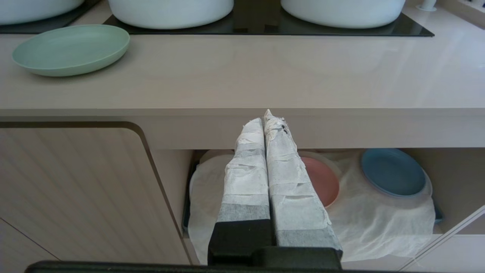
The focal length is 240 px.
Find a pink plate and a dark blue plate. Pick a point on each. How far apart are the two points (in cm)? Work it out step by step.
Pink plate: at (322, 180), depth ≈ 78.5 cm
Dark blue plate: at (391, 172), depth ≈ 80.7 cm
Difference across the image ≈ 24.1 cm
Depth difference = 80.7 - 78.5 = 2.2 cm
Total distance = √(difference across the image² + depth difference²) = √(24.1² + 2.2²) = 24.2 cm
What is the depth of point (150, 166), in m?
0.452
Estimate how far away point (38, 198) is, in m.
0.518
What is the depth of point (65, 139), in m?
0.397
